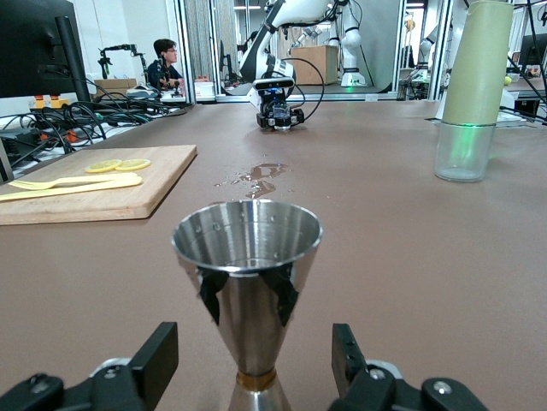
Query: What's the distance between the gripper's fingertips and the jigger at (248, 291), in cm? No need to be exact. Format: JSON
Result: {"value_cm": 8}
